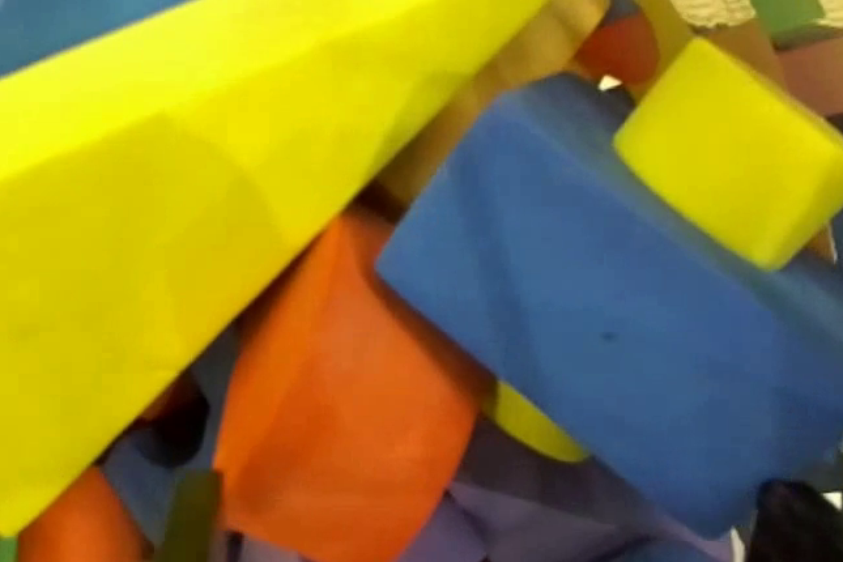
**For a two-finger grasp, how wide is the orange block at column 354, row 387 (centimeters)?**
around 4.6 centimeters

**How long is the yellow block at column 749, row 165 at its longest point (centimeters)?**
around 3.6 centimeters

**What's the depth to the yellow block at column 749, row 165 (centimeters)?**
around 15.3 centimeters

